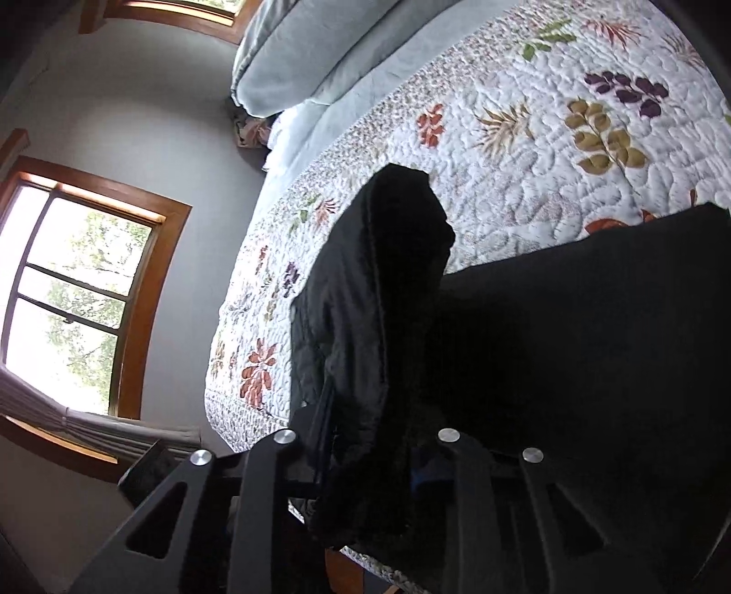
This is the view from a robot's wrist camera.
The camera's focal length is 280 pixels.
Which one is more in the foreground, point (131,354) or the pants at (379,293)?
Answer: pants at (379,293)
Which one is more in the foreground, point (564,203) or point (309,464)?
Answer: point (309,464)
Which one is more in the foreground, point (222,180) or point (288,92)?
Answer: point (288,92)
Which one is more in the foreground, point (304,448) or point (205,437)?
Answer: point (304,448)
